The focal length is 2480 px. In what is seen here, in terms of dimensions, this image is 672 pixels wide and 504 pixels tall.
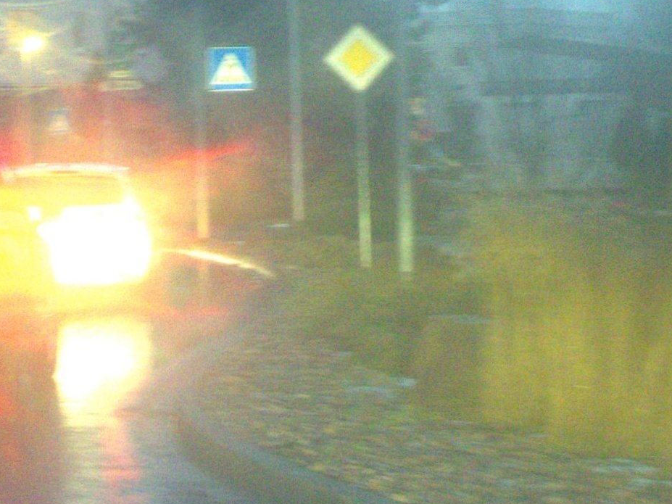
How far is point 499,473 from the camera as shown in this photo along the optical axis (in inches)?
426

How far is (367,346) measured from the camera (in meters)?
17.4

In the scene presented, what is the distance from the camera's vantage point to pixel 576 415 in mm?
11270

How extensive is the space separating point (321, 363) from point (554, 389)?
381 centimetres

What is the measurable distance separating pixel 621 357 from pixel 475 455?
1426 millimetres

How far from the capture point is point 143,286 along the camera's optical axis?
79.4ft

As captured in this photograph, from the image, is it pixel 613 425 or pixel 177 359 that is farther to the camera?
pixel 177 359

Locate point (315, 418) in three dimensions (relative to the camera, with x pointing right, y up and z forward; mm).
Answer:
(-108, -875, 13152)

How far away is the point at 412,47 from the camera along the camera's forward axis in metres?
29.1

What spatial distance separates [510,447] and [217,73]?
3137 centimetres

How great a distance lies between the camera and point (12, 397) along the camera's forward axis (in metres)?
13.3

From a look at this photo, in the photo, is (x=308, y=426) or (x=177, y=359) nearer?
(x=308, y=426)

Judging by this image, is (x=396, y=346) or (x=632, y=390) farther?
(x=396, y=346)

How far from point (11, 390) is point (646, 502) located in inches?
176

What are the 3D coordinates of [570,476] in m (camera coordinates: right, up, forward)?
(0.99, -0.94, 10.58)

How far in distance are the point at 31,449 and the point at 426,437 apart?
222cm

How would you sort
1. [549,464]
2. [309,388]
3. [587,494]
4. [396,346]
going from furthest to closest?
[396,346] > [309,388] > [549,464] > [587,494]

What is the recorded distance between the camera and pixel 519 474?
35.4ft

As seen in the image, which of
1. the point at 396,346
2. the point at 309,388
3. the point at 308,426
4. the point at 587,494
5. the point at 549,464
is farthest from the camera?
the point at 396,346

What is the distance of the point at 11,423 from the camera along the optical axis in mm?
13240

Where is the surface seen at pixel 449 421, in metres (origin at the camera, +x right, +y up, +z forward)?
(0.58, -0.86, 12.85)

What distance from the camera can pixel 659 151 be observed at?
84.1 feet

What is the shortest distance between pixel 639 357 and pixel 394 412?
4.19 ft
